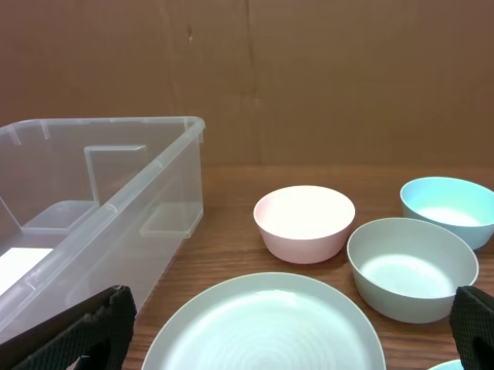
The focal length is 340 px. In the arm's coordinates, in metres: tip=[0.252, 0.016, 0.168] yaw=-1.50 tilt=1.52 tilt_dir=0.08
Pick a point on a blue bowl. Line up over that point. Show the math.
Blue bowl: at (450, 201)
Spot straight below the gripper: below the picture
Gap right in the picture: about 0.212 m
Gap up in the picture: about 0.327 m
Picture right, in the arm's axes = (cos(yaw), sin(yaw)) = (cos(-1.50), sin(-1.50)) = (0.071, -0.997)
Picture up, in the arm's axes = (-sin(yaw), cos(yaw)) = (0.997, 0.071)
Move = gap right * picture right + gap up * picture up = 0.212 * (0.071, -0.997) + 0.327 * (0.997, 0.071) = (0.341, -0.188) m
New position = tip + move = (0.252, 0.016) + (0.341, -0.188) = (0.593, -0.172) m
Length of the move = sqrt(0.341^2 + (-0.188)^2) = 0.389 m
Already lined up (within 0.02 m)? 0.389 >= 0.02, so no
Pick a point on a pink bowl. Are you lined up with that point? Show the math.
Pink bowl: at (304, 214)
Spot straight below the gripper: below the picture
Gap right in the picture: about 0.012 m
Gap up in the picture: about 0.311 m
Picture right, in the arm's axes = (cos(yaw), sin(yaw)) = (cos(-1.50), sin(-1.50)) = (0.071, -0.997)
Picture up, in the arm's axes = (-sin(yaw), cos(yaw)) = (0.997, 0.071)
Move = gap right * picture right + gap up * picture up = 0.012 * (0.071, -0.997) + 0.311 * (0.997, 0.071) = (0.311, 0.010) m
New position = tip + move = (0.252, 0.016) + (0.311, 0.010) = (0.563, 0.026) m
Length of the move = sqrt(0.311^2 + 0.010^2) = 0.311 m
Lined up (within 0.02 m)? 0.311 >= 0.02, so no
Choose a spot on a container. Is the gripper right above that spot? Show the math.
Container: at (413, 261)
Spot straight below the gripper: below the picture
Gap right in the picture: about 0.130 m
Gap up in the picture: about 0.223 m
Picture right, in the arm's axes = (cos(yaw), sin(yaw)) = (cos(-1.50), sin(-1.50)) = (0.071, -0.997)
Picture up, in the arm's axes = (-sin(yaw), cos(yaw)) = (0.997, 0.071)
Move = gap right * picture right + gap up * picture up = 0.130 * (0.071, -0.997) + 0.223 * (0.997, 0.071) = (0.232, -0.114) m
New position = tip + move = (0.252, 0.016) + (0.232, -0.114) = (0.484, -0.098) m
Length of the move = sqrt(0.232^2 + (-0.114)^2) = 0.258 m
Lined up (within 0.02 m)? 0.258 >= 0.02, so no
